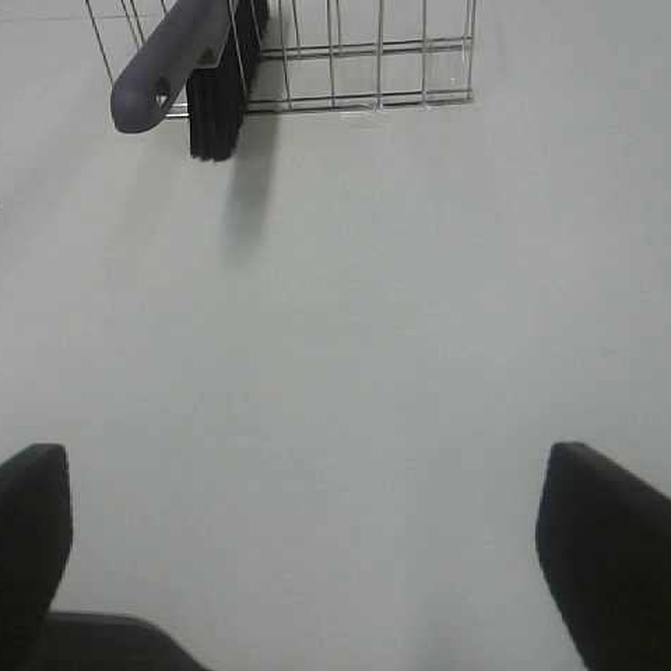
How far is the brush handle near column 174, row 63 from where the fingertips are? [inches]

14

